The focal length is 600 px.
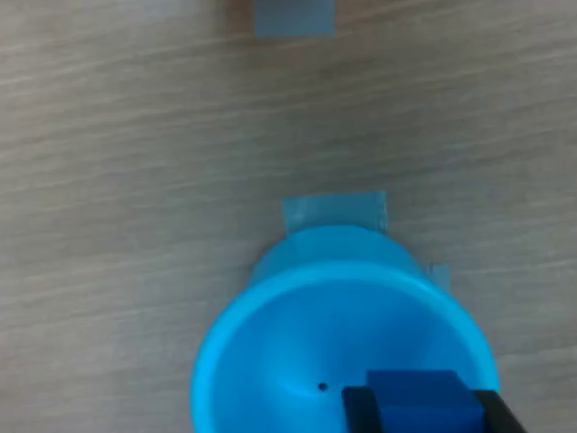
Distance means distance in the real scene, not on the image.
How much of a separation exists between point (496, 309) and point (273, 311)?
98mm

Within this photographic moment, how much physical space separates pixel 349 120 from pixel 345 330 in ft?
0.297

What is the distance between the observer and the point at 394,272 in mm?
184

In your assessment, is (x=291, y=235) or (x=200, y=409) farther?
(x=291, y=235)

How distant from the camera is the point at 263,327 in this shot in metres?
0.258

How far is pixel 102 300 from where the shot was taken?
27.6cm

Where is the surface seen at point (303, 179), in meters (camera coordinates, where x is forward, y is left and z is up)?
(0.256, -0.006, 0.016)

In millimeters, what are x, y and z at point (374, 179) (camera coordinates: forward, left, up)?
(254, -36, 16)

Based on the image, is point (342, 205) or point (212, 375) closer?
point (212, 375)

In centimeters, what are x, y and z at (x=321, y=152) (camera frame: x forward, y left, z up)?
(25.2, -1.4, 2.7)

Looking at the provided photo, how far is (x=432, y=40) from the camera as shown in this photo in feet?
0.783

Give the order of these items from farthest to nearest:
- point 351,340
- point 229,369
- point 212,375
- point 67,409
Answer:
point 67,409 → point 351,340 → point 229,369 → point 212,375

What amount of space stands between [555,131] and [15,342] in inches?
9.96

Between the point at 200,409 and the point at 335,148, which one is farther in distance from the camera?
the point at 335,148

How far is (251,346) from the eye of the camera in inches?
9.81

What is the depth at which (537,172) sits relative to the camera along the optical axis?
25.0cm

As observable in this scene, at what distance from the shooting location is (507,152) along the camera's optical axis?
0.815 feet

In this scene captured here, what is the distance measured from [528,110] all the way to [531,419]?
14.1cm

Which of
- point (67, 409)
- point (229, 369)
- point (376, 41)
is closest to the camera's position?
point (229, 369)

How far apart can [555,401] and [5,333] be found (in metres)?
0.252

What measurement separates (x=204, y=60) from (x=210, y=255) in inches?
3.27

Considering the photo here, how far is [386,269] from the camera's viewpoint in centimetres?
18.5

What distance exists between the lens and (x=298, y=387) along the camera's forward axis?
271 millimetres
